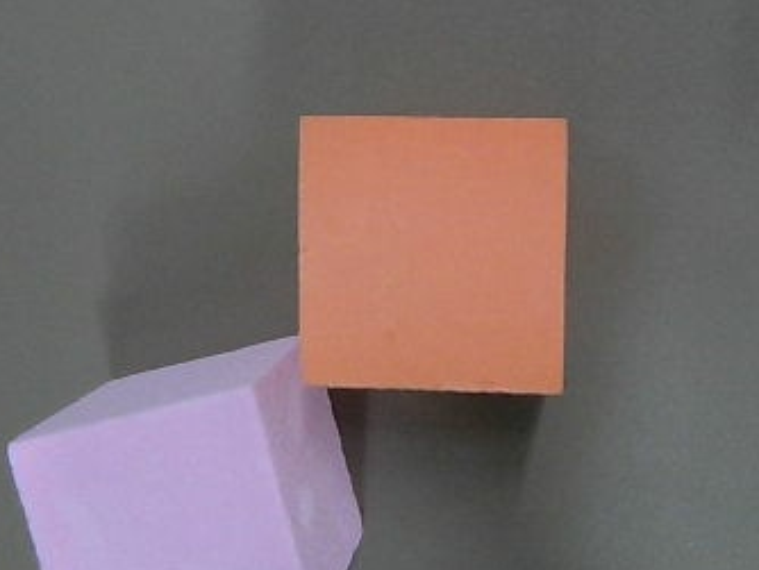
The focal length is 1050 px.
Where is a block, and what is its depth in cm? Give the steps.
Location: (187, 496)
Edges: (37, 550), (345, 473)
Apparent size = √((345 - 37)² + (550 - 473)²) = 317 px
Actual size ≈ 8.1 cm
Depth = focal length · actual size / apparent size = 1050 · 8.1 / 317 = 26.8 cm
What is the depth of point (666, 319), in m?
0.29
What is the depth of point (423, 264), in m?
0.23
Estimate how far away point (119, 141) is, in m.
0.30
